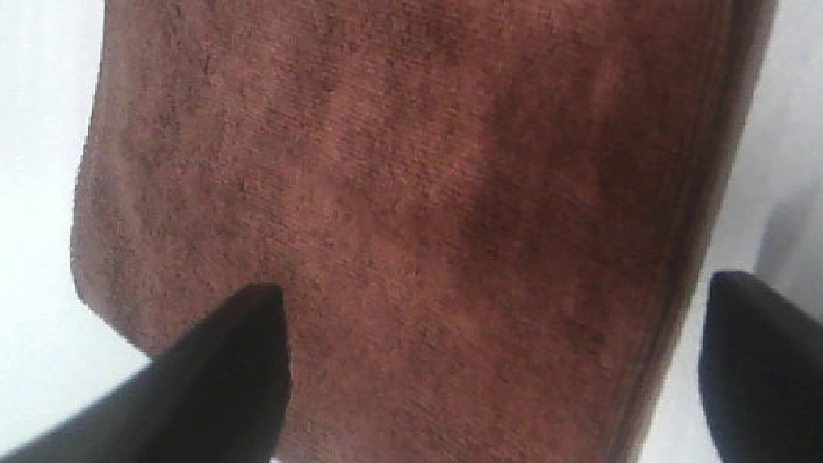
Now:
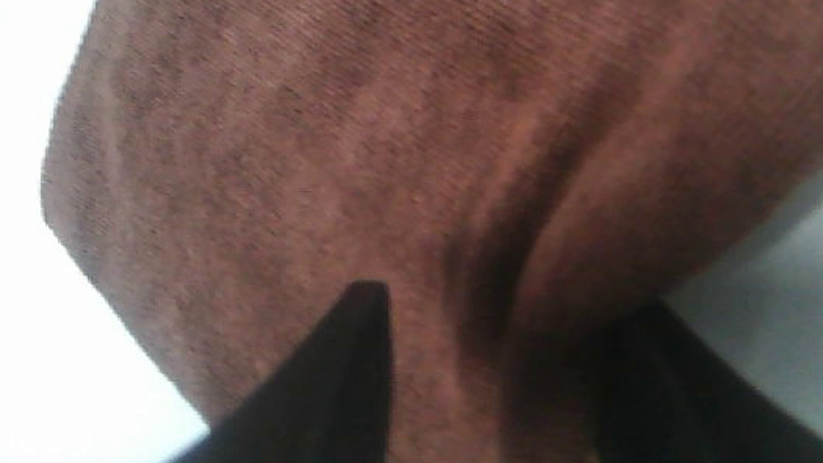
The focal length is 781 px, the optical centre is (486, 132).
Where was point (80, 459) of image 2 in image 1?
hidden
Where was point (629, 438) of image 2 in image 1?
on the gripper
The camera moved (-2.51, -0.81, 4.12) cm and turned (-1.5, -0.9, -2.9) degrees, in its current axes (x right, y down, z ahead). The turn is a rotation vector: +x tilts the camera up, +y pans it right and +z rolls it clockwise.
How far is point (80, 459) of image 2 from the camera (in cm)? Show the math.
Same point in image 1: hidden, so can't triangulate
Estimated depth ≈ 23.9 cm
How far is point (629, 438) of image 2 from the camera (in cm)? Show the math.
Same point in image 1: it moves with the camera, so can't triangulate
Estimated depth ≈ 10.0 cm
